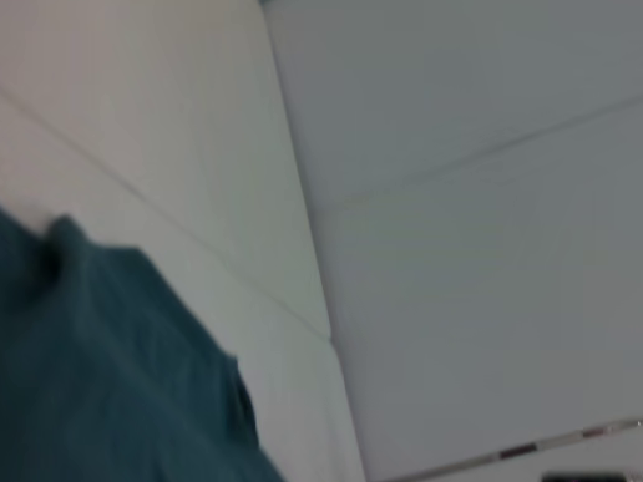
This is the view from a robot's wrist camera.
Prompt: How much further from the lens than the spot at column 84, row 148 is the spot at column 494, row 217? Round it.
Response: 45 cm

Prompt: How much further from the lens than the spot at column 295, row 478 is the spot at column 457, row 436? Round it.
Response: 21 cm

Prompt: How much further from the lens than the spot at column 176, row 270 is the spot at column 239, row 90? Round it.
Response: 35 cm

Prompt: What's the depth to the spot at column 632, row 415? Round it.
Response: 83 cm

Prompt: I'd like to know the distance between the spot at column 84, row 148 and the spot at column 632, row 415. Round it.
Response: 65 cm

